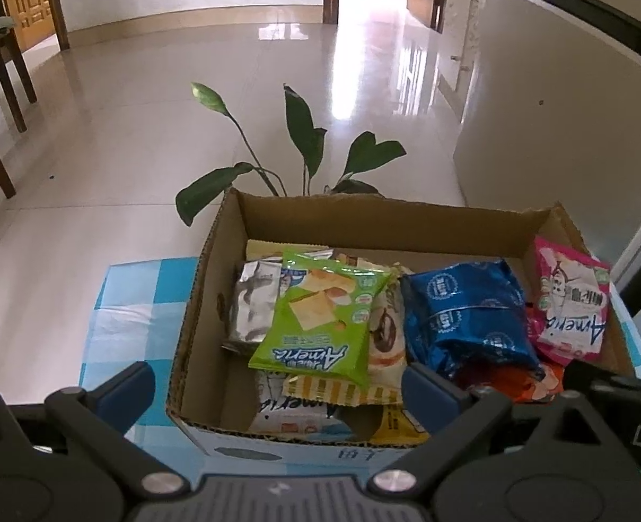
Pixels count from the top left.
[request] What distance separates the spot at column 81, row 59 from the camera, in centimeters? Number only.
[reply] 172.4
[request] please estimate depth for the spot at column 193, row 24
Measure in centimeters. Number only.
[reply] 196.3
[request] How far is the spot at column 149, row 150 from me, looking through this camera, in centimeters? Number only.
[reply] 102.3
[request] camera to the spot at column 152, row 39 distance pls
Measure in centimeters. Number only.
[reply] 184.7
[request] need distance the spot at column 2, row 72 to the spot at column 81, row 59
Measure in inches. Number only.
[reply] 35.1
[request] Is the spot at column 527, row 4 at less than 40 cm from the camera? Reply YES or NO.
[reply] NO
